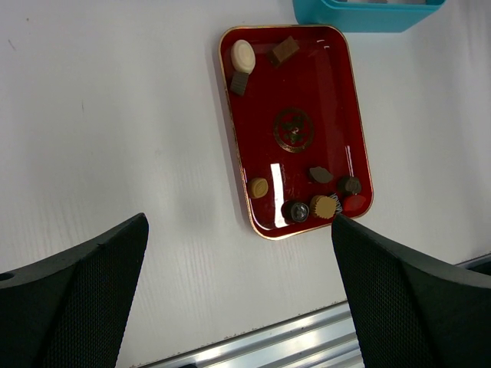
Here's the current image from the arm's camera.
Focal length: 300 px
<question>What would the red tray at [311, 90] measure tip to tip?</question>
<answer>0.237 metres</answer>
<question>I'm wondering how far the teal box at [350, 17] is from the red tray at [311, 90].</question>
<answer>0.093 metres</answer>
